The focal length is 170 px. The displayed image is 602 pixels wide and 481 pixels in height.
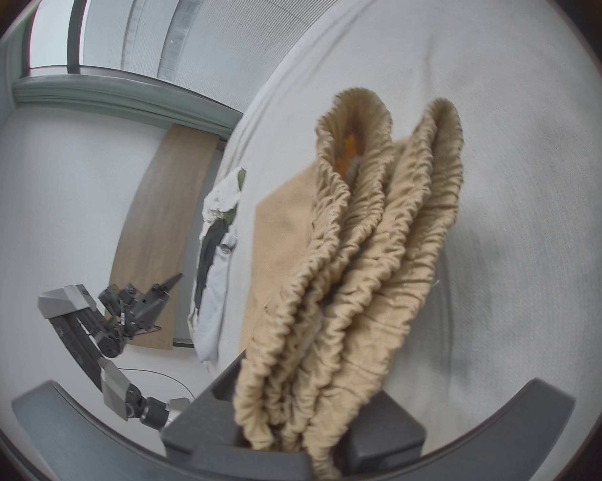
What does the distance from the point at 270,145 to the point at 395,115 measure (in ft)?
1.01

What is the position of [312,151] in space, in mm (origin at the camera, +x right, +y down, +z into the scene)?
(16, -122, 225)

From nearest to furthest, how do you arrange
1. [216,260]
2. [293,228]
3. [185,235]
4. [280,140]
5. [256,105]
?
[293,228] → [280,140] → [216,260] → [256,105] → [185,235]

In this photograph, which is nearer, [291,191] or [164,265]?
[291,191]

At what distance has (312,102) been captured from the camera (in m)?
0.25

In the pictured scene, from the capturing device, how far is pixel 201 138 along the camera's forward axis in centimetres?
109.6

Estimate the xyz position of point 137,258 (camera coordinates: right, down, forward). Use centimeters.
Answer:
(-86.7, 9.2, 70.5)

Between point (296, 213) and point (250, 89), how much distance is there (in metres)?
1.32

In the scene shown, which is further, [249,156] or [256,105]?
[256,105]

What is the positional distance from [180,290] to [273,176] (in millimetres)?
897

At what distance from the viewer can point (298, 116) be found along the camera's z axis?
283 millimetres

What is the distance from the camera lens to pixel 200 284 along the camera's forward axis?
51.0 cm

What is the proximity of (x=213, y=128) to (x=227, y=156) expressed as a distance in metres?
0.43

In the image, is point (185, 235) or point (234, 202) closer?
point (234, 202)

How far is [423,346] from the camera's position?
81 mm

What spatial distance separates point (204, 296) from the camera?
0.48 m

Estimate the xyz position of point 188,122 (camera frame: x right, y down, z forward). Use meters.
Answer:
(-0.815, -0.875, 0.988)

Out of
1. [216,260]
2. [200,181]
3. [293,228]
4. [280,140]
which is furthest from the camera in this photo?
[200,181]

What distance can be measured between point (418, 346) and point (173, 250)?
42.58 inches

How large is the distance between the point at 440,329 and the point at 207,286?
1.765 feet

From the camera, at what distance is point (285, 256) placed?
16.1 centimetres

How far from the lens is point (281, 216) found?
182mm

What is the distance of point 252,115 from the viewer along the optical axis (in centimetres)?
70.0
